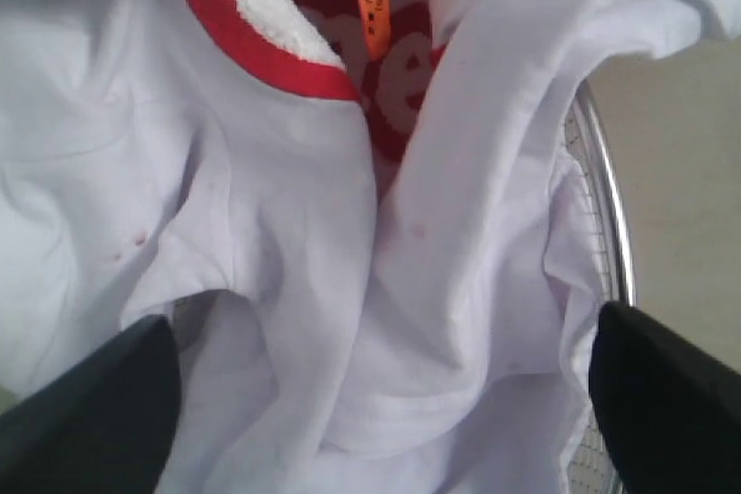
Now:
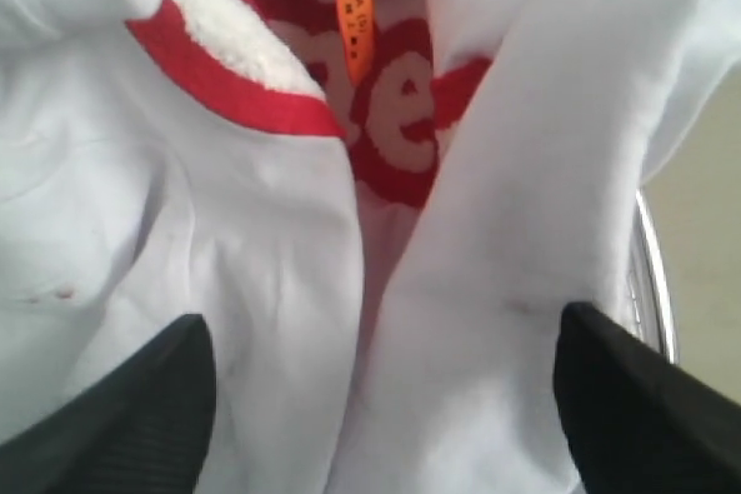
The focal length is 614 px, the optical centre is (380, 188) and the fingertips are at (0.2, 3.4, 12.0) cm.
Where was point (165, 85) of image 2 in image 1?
[216, 55]
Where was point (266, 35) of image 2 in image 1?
[299, 16]
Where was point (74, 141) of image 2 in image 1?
[136, 101]
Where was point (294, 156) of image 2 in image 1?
[321, 117]
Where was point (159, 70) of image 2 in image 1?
[212, 42]
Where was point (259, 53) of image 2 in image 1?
[294, 30]
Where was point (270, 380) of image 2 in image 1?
[297, 303]
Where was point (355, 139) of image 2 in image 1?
[367, 108]
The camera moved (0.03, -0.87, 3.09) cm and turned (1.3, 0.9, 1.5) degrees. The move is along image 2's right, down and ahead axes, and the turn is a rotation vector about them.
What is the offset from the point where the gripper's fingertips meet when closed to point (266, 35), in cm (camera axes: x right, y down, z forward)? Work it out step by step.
In image 1: (299, 16)
Lens distortion: small
With the camera's turn undone = (299, 16) rotated by (-1.3, -0.9, -1.5) degrees = (285, 33)
Shift in x = 285 - 266 = 19 px
Pixels from centre = 285 - 380 = -95 px
Depth = (focal length * move right - pixels from centre * move ahead) / shift = (614 * 0.03 - (-95) * 3.09) / 19 = (18.42 - (-293.55)) / 19 = 311.97 / 19 = 16.4 cm
Right of the camera = (x - centre x) * depth / focal length = (266 - 380) * 16.4 / 614 = -3.0 cm
Down from the camera = (y - centre y) * depth / focal length = (35 - 188) * 16.4 / 614 = -4.1 cm
Offset = (right, down, depth) - fingertips = (-3.0, -4.1, 16.4) - (0.2, 3.4, 12.0) = (-3.2, -7.5, 4.4) cm
Would closing now pinch that exact spot? no
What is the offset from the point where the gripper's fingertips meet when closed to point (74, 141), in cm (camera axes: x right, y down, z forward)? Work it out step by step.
In image 1: (136, 101)
Lens distortion: small
With the camera's turn undone = (136, 101) rotated by (-1.3, -0.9, -1.5) degrees = (123, 121)
Shift in x = 123 - 74 = 49 px
Pixels from centre = 123 - 380 = -257 px
Depth = (focal length * move right - pixels from centre * move ahead) / shift = (614 * 0.03 - (-257) * 3.09) / 49 = (18.42 - (-794.13)) / 49 = 812.55 / 49 = 16.6 cm
Right of the camera = (x - centre x) * depth / focal length = (74 - 380) * 16.6 / 614 = -8.3 cm
Down from the camera = (y - centre y) * depth / focal length = (141 - 188) * 16.6 / 614 = -1.3 cm
Offset = (right, down, depth) - fingertips = (-8.3, -1.3, 16.6) - (0.2, 3.4, 12.0) = (-8.5, -4.7, 4.6) cm
Would closing now pinch that exact spot? no
